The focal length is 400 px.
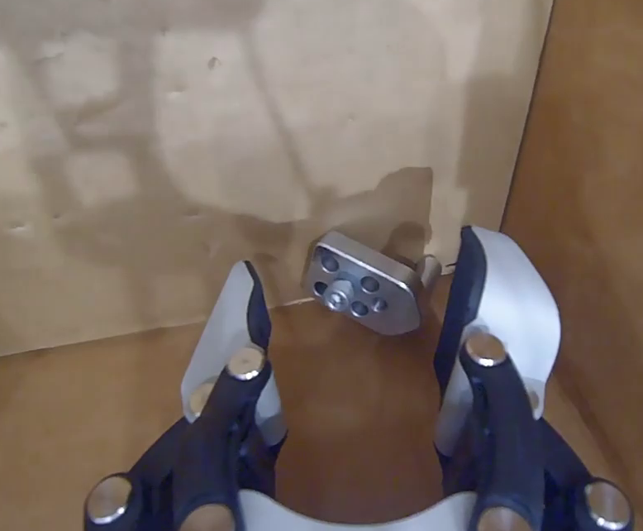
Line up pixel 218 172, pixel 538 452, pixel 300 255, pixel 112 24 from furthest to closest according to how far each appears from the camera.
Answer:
1. pixel 300 255
2. pixel 218 172
3. pixel 112 24
4. pixel 538 452

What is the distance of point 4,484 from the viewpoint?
0.424 feet

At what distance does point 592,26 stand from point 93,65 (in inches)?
4.59

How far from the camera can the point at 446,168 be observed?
0.412 ft

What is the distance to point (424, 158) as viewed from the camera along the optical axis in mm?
122

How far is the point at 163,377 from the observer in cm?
14.9

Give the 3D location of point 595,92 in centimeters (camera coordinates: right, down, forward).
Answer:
(6.5, -4.2, 8.6)

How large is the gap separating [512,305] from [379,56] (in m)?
0.07

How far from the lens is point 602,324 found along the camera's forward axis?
10.0cm

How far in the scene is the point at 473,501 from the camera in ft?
0.19

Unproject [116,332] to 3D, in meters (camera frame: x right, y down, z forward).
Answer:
(-0.080, 0.025, 0.160)

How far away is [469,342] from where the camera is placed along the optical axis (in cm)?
8.6

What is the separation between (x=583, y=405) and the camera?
0.12m

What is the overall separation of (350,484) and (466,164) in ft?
0.35

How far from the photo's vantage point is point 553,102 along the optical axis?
10.3 centimetres

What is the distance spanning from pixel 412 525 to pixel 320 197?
0.09 meters

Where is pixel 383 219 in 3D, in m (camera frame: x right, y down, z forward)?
(0.020, -0.016, 0.138)

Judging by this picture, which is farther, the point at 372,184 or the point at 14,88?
the point at 372,184

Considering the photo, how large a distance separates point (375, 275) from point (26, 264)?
0.360 ft

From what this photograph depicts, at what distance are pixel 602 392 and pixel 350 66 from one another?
116 millimetres

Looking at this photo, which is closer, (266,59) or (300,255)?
(266,59)

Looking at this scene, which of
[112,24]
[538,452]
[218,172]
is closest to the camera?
[538,452]

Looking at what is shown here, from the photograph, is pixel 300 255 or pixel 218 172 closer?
pixel 218 172
